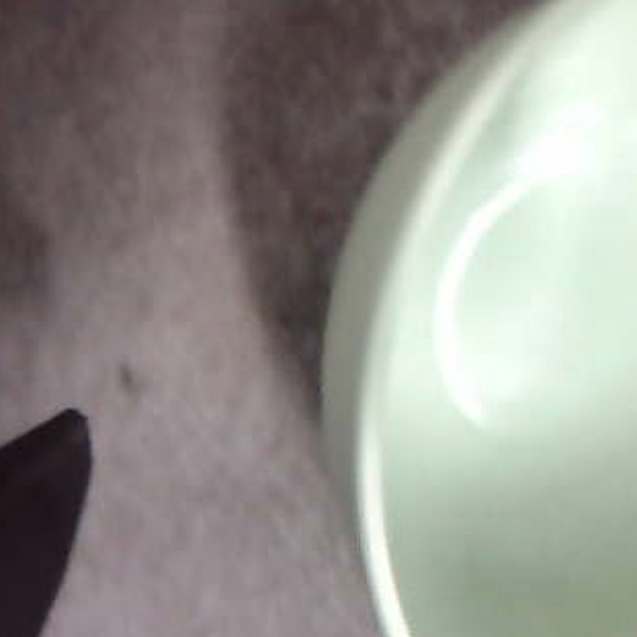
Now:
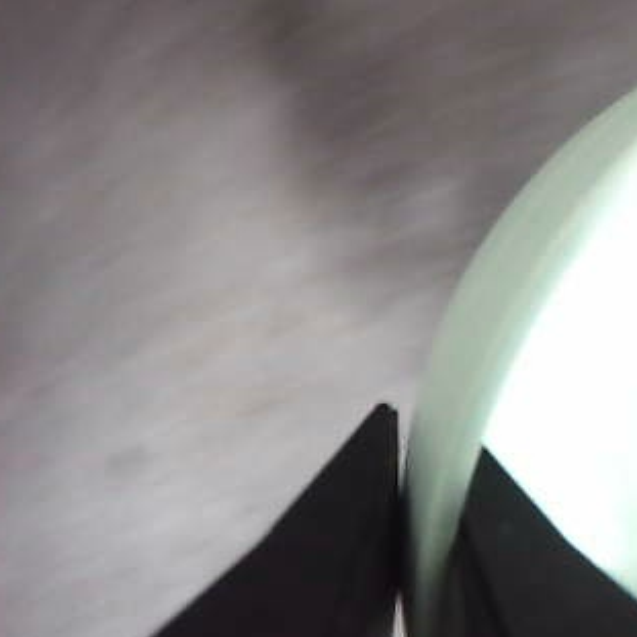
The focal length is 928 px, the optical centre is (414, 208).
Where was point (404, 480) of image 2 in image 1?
on the gripper
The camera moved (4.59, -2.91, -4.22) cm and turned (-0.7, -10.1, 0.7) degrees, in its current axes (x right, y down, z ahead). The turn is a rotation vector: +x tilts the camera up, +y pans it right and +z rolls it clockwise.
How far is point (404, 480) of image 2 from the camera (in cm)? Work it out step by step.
Match in image 1: it moves with the camera, so can't triangulate
Depth ≈ 10.6 cm
